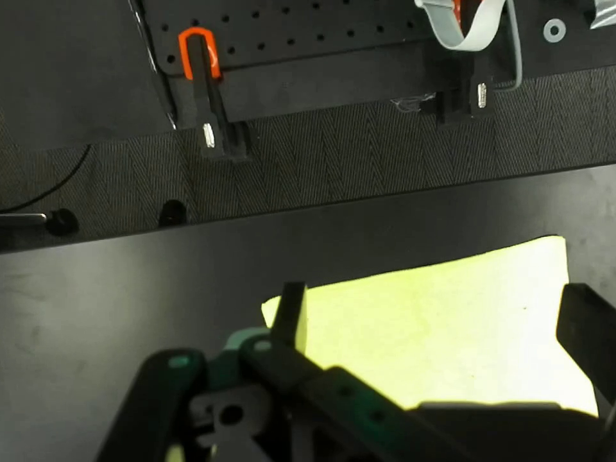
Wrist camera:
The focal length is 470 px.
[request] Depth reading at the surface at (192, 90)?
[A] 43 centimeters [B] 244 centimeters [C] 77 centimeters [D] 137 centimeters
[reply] [A] 43 centimeters
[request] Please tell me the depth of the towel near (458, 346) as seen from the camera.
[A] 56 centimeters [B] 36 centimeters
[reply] [A] 56 centimeters
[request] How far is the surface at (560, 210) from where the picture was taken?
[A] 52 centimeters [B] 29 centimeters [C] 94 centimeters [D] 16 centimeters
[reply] [A] 52 centimeters
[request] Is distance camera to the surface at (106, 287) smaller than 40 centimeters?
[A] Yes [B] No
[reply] [B] No
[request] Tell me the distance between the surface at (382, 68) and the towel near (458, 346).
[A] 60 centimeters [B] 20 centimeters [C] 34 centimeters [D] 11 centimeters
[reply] [C] 34 centimeters
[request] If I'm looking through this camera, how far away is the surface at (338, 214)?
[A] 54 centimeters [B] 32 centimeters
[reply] [A] 54 centimeters
